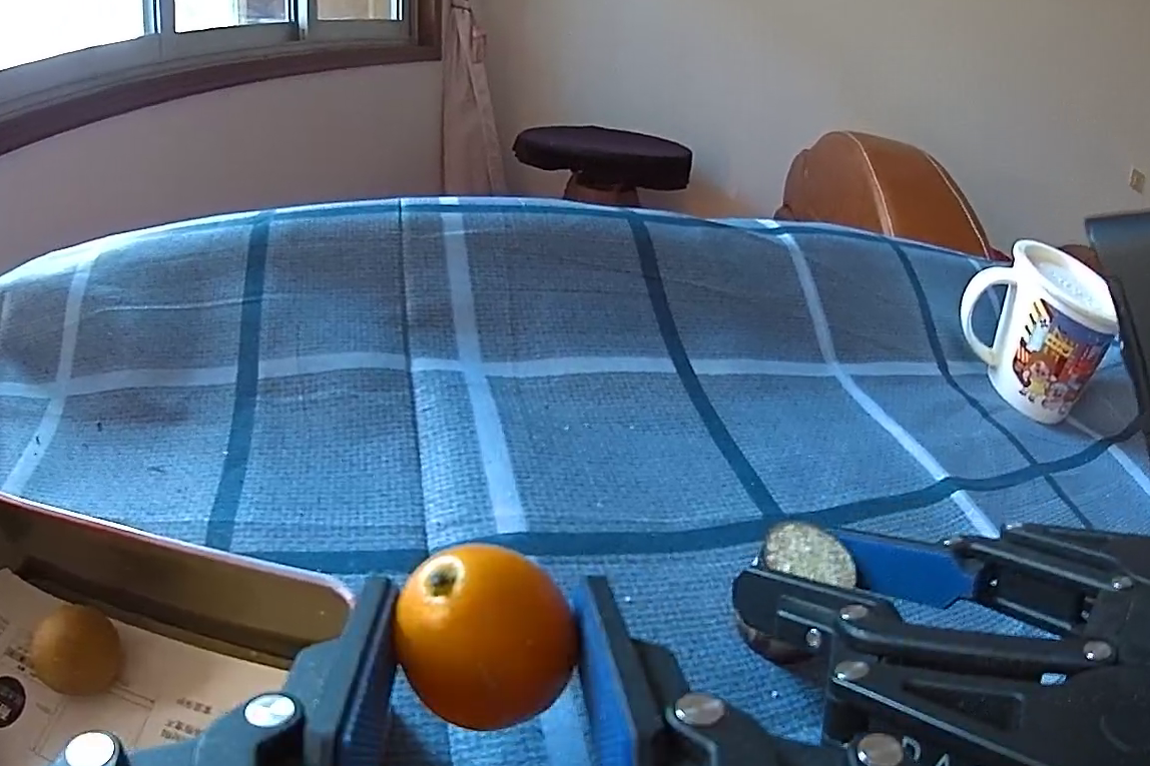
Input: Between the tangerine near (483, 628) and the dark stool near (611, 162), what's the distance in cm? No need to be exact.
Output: 192 centimetres.
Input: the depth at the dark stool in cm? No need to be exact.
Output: 175 centimetres.
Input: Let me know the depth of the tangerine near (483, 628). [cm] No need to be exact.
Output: 10 centimetres.
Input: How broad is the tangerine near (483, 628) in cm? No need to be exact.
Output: 3 centimetres.
